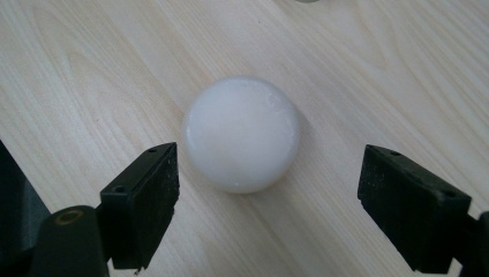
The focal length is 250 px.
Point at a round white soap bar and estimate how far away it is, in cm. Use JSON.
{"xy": [241, 129], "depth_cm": 13.1}
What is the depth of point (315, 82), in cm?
17.1
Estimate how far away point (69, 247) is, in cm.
5.3
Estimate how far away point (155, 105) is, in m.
0.17
